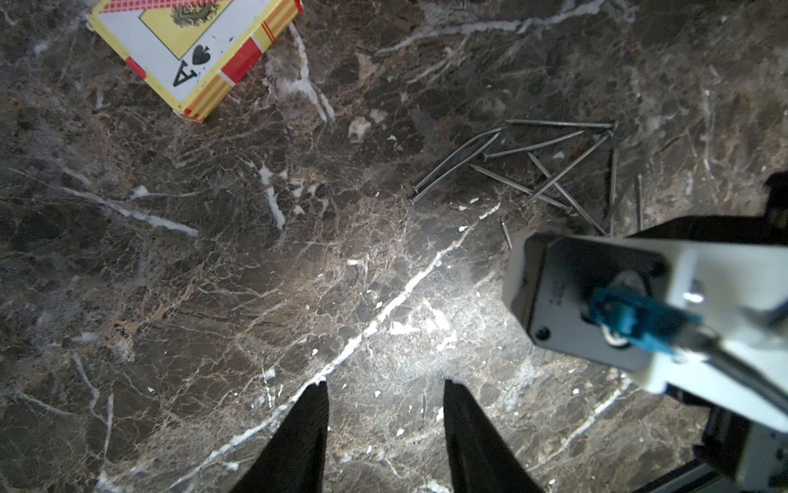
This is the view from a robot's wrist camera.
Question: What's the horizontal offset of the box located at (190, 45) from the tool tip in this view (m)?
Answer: left 0.108

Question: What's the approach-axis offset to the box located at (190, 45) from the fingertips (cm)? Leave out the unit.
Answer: 11.8

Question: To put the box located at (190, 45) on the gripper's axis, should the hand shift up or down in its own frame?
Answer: up

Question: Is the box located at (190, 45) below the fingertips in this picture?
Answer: no

